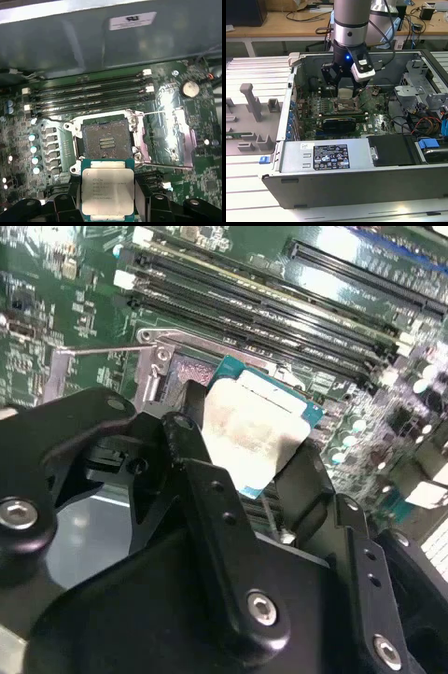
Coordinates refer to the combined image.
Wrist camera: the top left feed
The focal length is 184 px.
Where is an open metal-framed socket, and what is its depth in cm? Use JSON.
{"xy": [106, 139], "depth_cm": 23.0}
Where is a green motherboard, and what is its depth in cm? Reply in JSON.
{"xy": [1, 132], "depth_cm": 23.8}
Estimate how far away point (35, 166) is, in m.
0.233
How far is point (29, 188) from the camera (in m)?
0.235
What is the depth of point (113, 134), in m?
0.230
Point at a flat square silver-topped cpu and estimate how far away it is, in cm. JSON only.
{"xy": [108, 189], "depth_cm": 15.3}
